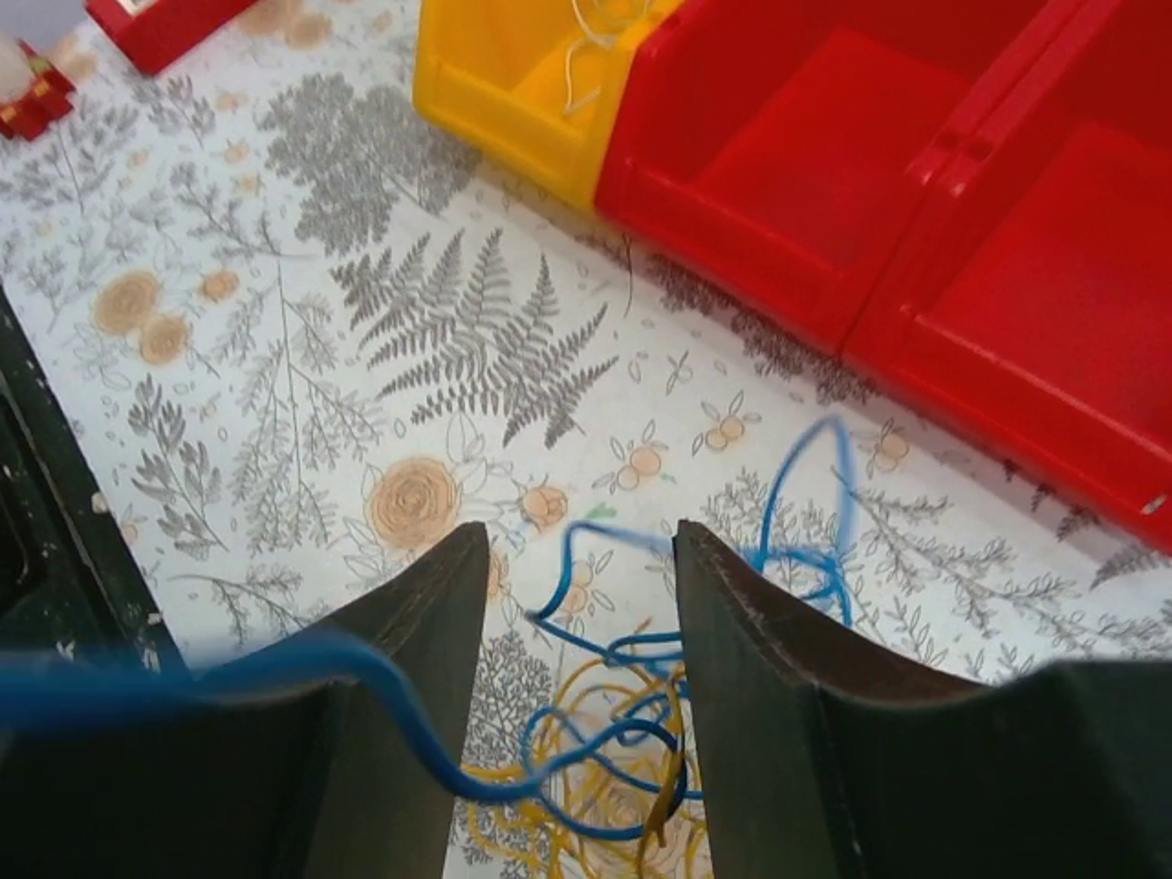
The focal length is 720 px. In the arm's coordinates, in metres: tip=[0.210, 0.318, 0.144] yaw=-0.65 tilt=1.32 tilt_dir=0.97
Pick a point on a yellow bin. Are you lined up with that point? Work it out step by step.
Yellow bin: pixel (499, 59)
Going straight down, the gripper lands at: (652, 647)
Error right in the image ≈ -0.063 m
Error up in the image ≈ 0.286 m
Image right, in the arm's axes = (cos(yaw), sin(yaw)) = (cos(-0.65), sin(-0.65)) = (0.796, -0.605)
Image up, in the arm's axes = (-sin(yaw), cos(yaw)) = (0.605, 0.796)
Move = error right * image right + error up * image up = -0.063 * (0.796, -0.605) + 0.286 * (0.605, 0.796) = (0.123, 0.266) m
Goal = tip + move = (0.210, 0.318) + (0.123, 0.266) = (0.333, 0.584) m
Distance to move = sqrt(0.123^2 + 0.266^2) = 0.293 m
Lined up (within 0.02 m)? 0.293 >= 0.02, so no
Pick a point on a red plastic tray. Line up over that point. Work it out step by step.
Red plastic tray: pixel (782, 129)
Going straight down, the gripper lands at: (652, 647)
Error right in the image ≈ 0.071 m
Error up in the image ≈ 0.232 m
Image right, in the arm's axes = (cos(yaw), sin(yaw)) = (cos(-0.65), sin(-0.65)) = (0.796, -0.605)
Image up, in the arm's axes = (-sin(yaw), cos(yaw)) = (0.605, 0.796)
Move = error right * image right + error up * image up = 0.071 * (0.796, -0.605) + 0.232 * (0.605, 0.796) = (0.197, 0.142) m
Goal = tip + move = (0.210, 0.318) + (0.197, 0.142) = (0.407, 0.460) m
Distance to move = sqrt(0.197^2 + 0.142^2) = 0.243 m
Lined up to begin with (within 0.02 m)? 0.243 >= 0.02, so no
